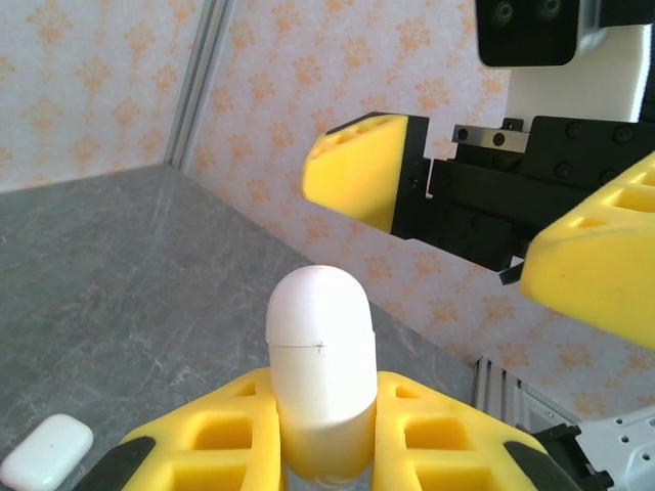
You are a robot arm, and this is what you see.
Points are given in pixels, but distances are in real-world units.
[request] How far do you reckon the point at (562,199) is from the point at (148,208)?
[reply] 63.7cm
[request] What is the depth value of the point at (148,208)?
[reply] 66.5cm
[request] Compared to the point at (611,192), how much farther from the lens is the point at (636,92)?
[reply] 4.9cm
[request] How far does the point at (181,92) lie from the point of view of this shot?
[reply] 77.4cm
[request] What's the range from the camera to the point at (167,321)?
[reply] 49.0cm
